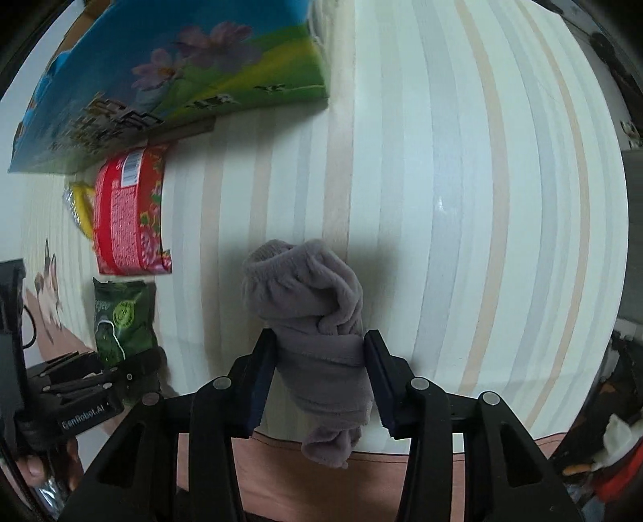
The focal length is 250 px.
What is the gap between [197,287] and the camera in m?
0.16

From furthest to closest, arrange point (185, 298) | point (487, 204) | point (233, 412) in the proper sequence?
point (185, 298) → point (487, 204) → point (233, 412)

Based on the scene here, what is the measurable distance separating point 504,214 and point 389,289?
3.44 inches

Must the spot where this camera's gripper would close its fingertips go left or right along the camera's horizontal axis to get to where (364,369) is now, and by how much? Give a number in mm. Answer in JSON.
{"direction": "right", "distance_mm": 19}

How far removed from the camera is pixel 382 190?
130 millimetres

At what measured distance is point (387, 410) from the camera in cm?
6.6

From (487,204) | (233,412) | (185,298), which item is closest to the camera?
(233,412)

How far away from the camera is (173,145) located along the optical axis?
0.15 metres

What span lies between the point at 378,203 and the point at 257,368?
0.10 metres

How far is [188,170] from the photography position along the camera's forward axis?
0.496 feet

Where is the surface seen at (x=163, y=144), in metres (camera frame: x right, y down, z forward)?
(-0.123, -0.101, 0.148)

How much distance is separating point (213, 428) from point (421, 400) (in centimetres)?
5.8

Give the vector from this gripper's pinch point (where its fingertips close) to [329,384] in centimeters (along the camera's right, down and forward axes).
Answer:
(0.3, 1.4, -2.5)

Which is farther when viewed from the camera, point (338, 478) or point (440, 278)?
point (338, 478)

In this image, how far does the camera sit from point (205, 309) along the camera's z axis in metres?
0.16

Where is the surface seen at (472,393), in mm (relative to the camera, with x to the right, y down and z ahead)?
(109, 86, 136)

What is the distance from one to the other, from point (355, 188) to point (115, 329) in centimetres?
19.5

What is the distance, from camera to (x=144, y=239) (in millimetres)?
143

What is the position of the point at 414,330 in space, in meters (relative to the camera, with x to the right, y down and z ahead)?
(0.057, 0.035, 0.138)

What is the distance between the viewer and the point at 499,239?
0.12 meters

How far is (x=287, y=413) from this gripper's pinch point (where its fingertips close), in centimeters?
8.3

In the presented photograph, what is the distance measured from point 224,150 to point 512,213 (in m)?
0.19

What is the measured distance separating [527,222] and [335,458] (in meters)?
0.18

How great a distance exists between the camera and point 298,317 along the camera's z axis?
10.4 cm

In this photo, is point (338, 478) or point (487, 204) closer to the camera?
point (487, 204)

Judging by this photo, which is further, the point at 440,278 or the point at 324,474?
the point at 324,474

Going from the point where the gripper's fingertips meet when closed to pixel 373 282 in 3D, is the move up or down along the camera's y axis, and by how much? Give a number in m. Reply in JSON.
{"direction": "up", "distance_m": 0.031}
